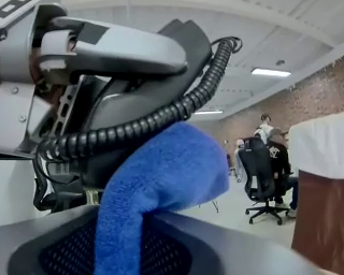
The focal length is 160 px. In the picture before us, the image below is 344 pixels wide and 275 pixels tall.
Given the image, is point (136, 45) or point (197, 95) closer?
point (136, 45)

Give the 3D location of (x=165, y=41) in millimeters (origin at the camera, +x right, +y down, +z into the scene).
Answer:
(-1, -76, 119)

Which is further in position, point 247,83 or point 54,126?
point 247,83

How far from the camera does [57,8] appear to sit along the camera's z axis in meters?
0.087

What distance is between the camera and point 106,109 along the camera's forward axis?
0.111 metres

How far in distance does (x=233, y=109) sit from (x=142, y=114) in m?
6.029

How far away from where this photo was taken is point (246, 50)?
118.62 inches

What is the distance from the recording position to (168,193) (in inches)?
2.89

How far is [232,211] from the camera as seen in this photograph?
2650 mm

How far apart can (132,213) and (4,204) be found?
205.2 cm

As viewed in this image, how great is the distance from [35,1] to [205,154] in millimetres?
176

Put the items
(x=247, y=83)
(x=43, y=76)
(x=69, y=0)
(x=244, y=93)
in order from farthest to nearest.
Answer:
(x=244, y=93) → (x=247, y=83) → (x=69, y=0) → (x=43, y=76)

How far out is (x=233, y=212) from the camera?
258.4 centimetres

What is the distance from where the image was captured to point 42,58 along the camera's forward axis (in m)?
0.089

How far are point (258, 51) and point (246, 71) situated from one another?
703 millimetres

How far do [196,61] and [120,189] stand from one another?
0.398 feet

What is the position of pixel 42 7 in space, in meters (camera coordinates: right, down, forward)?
(-0.098, -0.110, 0.081)

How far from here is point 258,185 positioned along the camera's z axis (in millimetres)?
2057

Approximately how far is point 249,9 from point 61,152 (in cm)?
272.8

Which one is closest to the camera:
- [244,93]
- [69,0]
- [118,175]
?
[118,175]

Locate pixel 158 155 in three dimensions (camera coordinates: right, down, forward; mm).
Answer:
(-6, 8, 75)

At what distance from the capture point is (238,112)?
5749 millimetres

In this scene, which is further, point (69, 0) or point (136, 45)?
point (69, 0)
